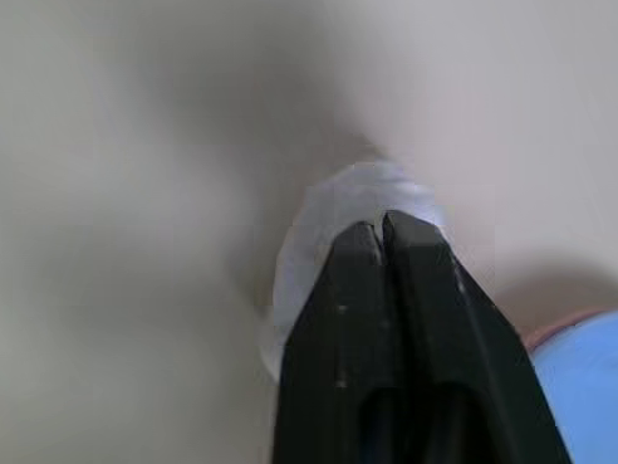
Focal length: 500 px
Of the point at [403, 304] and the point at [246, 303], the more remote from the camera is the point at [246, 303].
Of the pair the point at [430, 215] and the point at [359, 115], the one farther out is the point at [359, 115].
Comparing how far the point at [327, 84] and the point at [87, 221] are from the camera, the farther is the point at [327, 84].
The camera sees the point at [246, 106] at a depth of 12.9 centimeters.
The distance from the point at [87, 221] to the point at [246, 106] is 4.9 centimeters.
